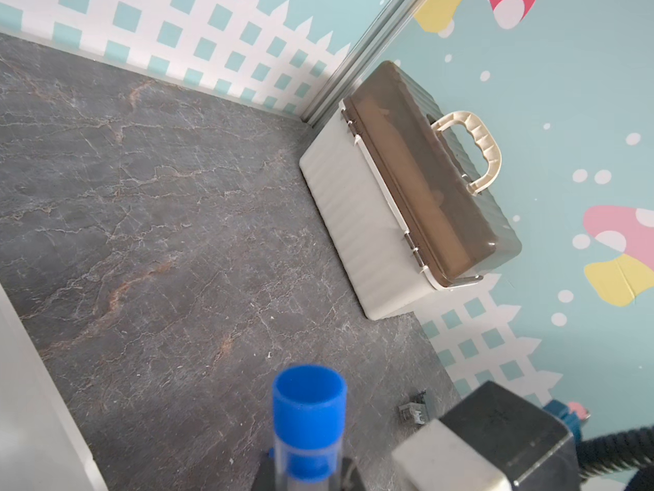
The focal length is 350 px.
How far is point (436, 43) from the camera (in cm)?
62.0
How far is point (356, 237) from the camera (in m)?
0.54
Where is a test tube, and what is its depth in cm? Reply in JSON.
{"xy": [308, 389], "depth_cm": 6.9}
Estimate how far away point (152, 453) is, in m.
0.27
